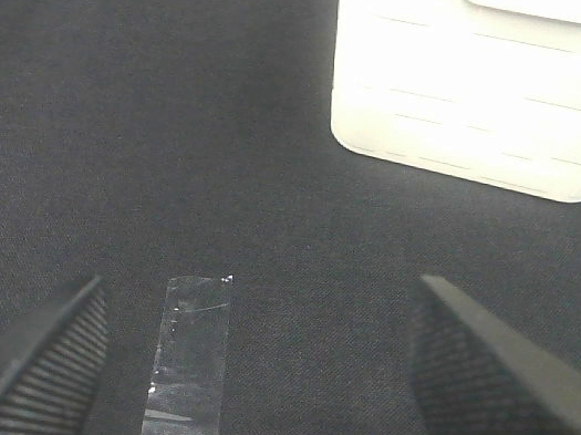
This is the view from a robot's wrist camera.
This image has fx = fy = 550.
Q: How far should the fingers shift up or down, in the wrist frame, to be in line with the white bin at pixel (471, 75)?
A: up: 0.4 centimeters
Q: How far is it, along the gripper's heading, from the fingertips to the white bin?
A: 24.5 centimeters
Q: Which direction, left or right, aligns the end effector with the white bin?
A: right
